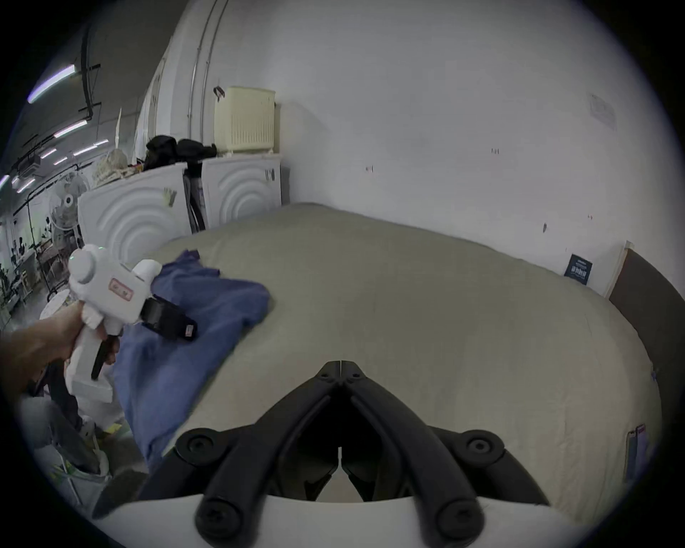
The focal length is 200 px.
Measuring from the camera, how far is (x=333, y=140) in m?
1.05

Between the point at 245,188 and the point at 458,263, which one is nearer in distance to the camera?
the point at 458,263

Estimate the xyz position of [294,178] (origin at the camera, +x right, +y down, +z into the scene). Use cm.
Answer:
(-34.1, -68.0, 131.1)

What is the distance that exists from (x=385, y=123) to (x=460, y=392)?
114.6cm

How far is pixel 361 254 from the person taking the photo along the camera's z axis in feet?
1.96

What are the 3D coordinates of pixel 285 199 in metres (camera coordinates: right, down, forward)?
(-0.436, -0.566, 1.437)

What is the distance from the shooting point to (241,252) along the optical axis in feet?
1.90

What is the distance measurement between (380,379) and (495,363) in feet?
0.68

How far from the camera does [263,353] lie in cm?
27.8

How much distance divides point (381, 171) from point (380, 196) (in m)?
0.14

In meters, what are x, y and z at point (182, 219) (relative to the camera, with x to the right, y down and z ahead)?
(-0.771, -0.262, 0.754)

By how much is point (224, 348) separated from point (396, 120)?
1152 millimetres

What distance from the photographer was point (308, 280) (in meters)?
0.46

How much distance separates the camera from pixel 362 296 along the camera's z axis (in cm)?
41.4

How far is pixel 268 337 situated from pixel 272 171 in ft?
3.86

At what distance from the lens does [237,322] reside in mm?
304

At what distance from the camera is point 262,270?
48.9cm

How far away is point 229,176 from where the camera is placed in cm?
90.6

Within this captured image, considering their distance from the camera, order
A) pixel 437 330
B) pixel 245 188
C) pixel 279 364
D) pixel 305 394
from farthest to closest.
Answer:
pixel 245 188
pixel 437 330
pixel 279 364
pixel 305 394

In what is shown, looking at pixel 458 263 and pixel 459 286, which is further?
pixel 458 263

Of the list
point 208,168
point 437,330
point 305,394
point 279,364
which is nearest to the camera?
point 305,394

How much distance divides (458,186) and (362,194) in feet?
1.75

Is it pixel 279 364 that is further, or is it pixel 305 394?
pixel 279 364
